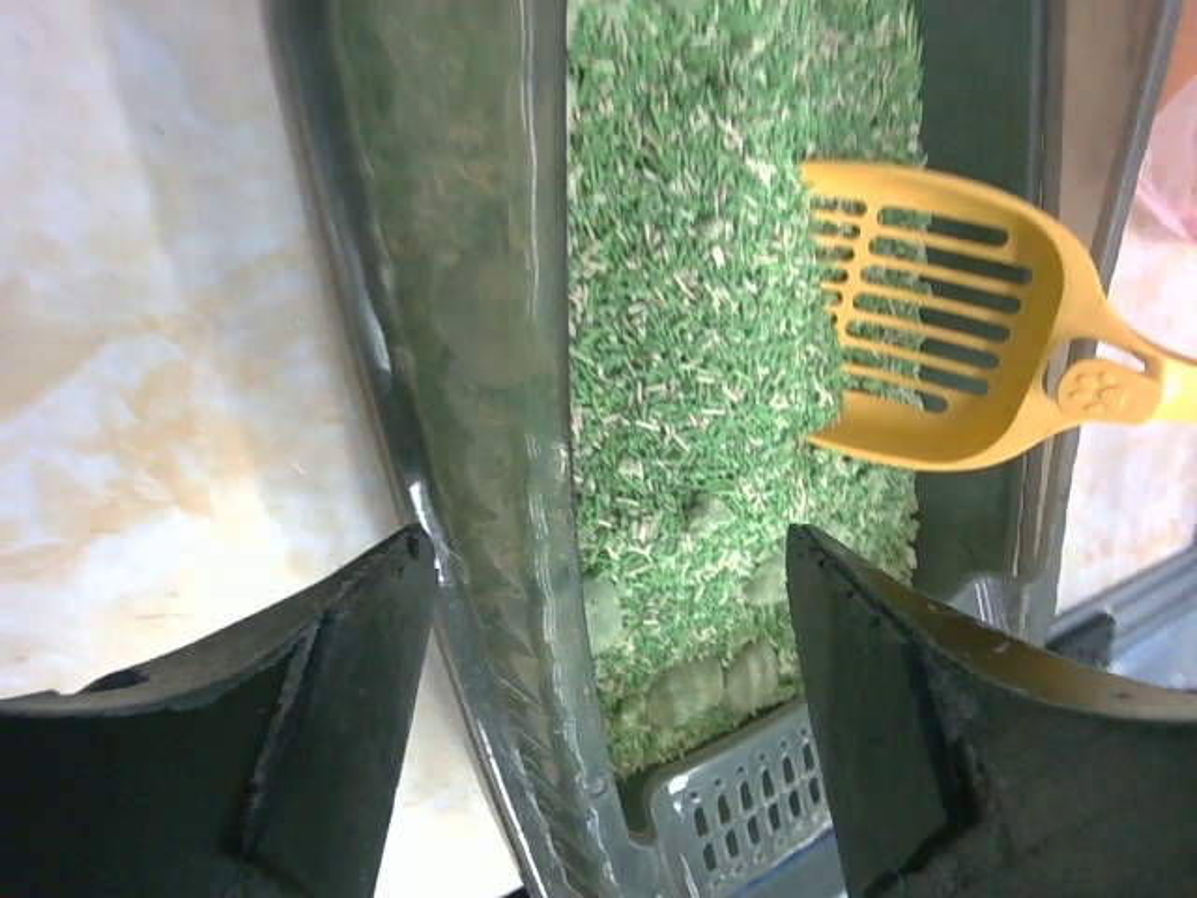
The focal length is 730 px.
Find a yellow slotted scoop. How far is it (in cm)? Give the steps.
Pixel: (958, 285)
Edges: (997, 190), (1005, 459)
Size in the image = √((1005 − 997)² + (459 − 190)²) = 269 px
Actual size ≈ 9.2 cm
Distance from the camera = focal length × actual size / size in the image = 730 × 9.2 / 269 = 25.0 cm
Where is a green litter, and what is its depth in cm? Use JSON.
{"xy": [704, 354], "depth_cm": 23.5}
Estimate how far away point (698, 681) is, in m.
0.288
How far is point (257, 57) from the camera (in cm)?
18.5
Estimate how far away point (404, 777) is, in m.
0.264
